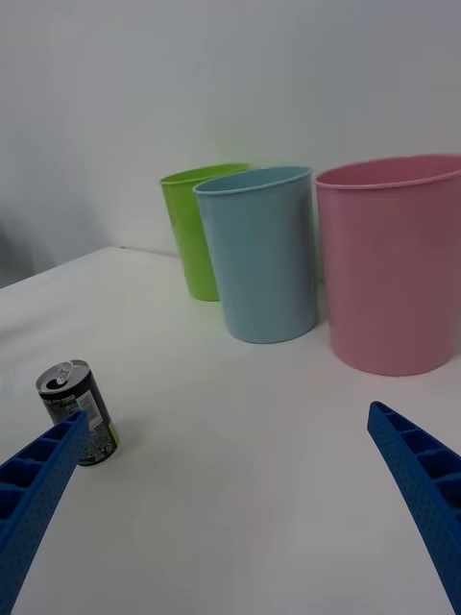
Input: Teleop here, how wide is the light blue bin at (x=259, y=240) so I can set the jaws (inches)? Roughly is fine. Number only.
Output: 6
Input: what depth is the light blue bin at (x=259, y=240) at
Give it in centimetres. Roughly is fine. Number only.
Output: 48
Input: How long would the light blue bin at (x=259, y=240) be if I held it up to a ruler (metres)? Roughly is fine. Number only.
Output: 0.27
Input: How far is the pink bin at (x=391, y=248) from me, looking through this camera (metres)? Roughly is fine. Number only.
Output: 0.37
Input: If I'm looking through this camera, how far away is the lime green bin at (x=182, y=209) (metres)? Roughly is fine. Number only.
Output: 0.64
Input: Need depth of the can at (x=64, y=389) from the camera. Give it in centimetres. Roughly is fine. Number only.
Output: 35
